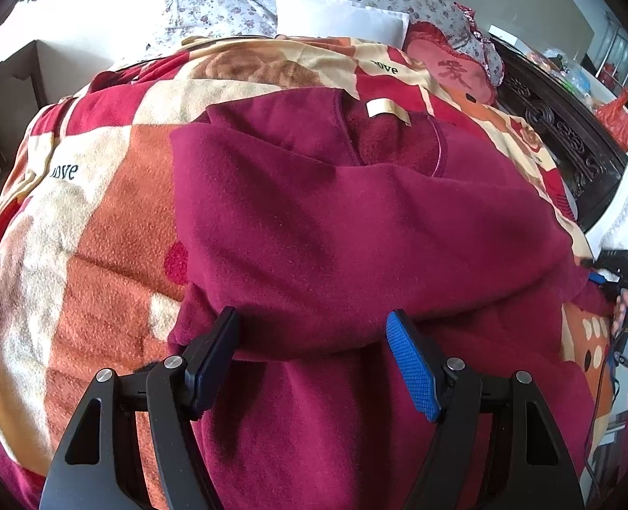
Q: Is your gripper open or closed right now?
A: It's open.
Q: Give the depth of the maroon sweatshirt seen at (337, 236) relative to the camera.
A: ~14.4cm
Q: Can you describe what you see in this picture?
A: A maroon sweatshirt lies partly folded on a bed with a patterned orange, red and cream blanket, with black gripper jaws in the foreground and pillows behind.
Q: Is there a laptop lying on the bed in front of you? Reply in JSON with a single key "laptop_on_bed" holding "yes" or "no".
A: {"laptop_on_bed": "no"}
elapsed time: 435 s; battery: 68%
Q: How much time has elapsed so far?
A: 435 s
